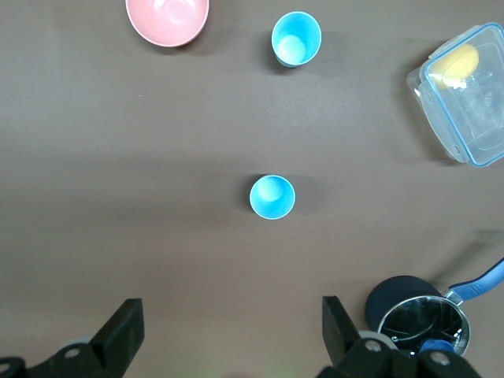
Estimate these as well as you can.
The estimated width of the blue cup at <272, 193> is 8.6cm.
